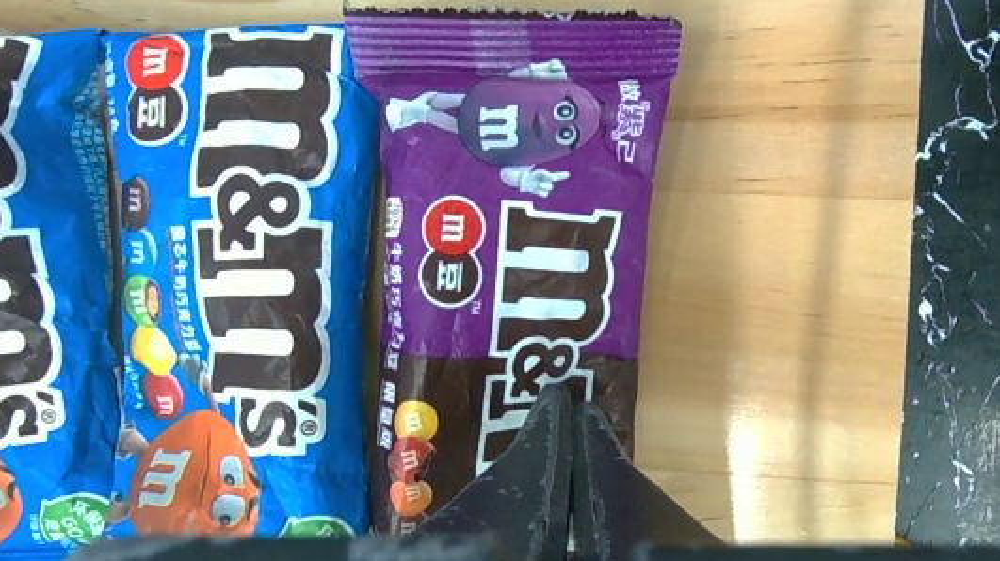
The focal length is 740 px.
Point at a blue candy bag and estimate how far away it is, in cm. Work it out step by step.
Location: (243, 127)
Opposite edges: (123, 281), (364, 281)
Size in pixels = 364 - 123 = 241 px
Physical size: about 4.9 cm
Distance from the camera = focal length * physical size / size in pixels = 740 * 4.9 / 241 = 15.0 cm
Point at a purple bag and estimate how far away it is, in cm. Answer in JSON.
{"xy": [520, 136], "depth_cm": 13.3}
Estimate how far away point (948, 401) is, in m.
0.314
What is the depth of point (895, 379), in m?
0.154
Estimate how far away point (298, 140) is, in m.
0.139
